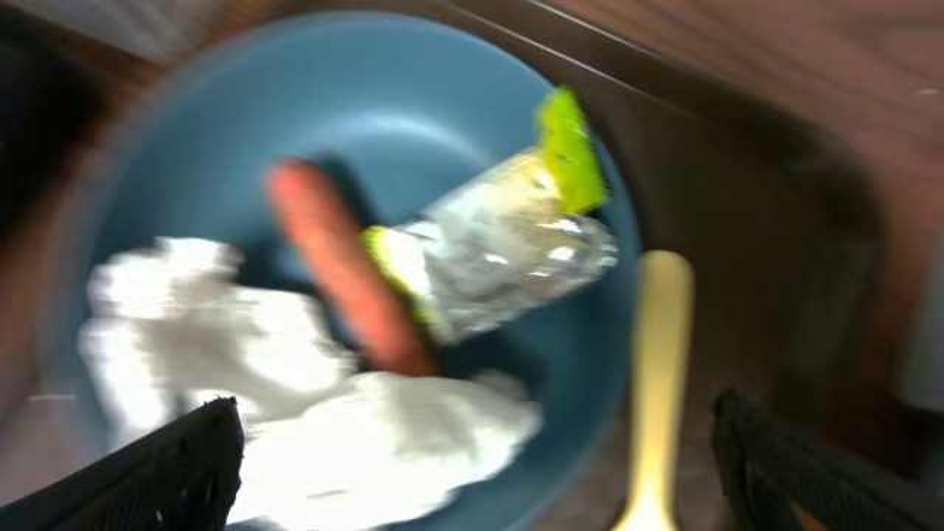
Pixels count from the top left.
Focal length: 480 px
Prompt: What's the range from the camera to the sausage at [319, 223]?
Response: I'd estimate 192 mm.

Prompt: Test item: indicate whether the sausage is located left or right of the gripper.
Response: Left!

Prompt: Left or right: where is the black tray at [755, 201] relative to the jaws?
Response: I'd say right.

Prompt: My hand camera: how far up or down to the sausage from my aim?
Response: 6 mm up relative to the gripper axis.

Prompt: Let me know the depth of the black tray at [755, 201].
Response: Looks like 222 mm.

